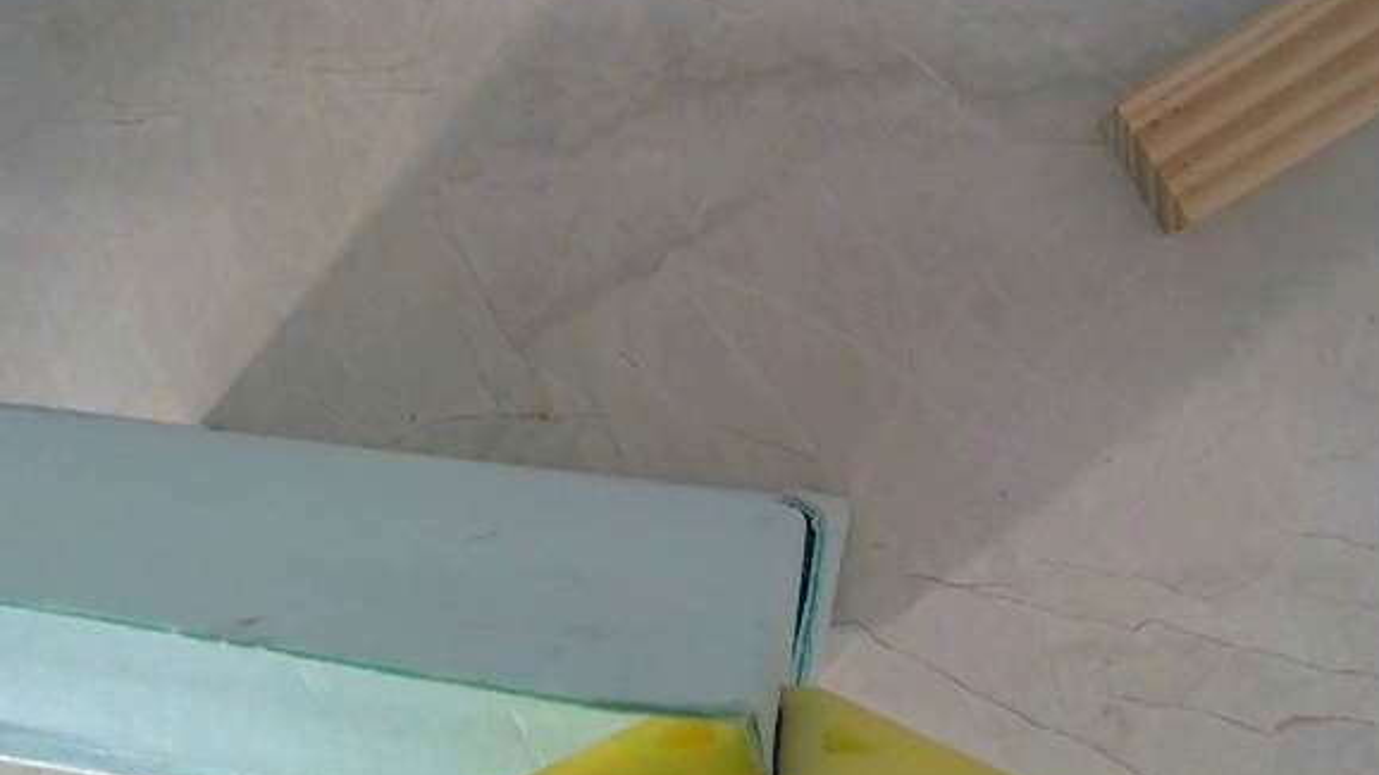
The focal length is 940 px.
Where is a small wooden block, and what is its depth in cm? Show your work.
Pixel: (1284, 82)
Opposite edges: (1243, 27), (1318, 149)
Size in pixels = √((1318 - 1243)² + (149 - 27)²) = 143 px
True size ≈ 2.8 cm
Distance = focal length · true size / size in pixels = 940 · 2.8 / 143 = 18.4 cm
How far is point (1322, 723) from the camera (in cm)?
19.4
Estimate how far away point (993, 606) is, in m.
0.202
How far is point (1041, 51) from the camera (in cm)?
20.0
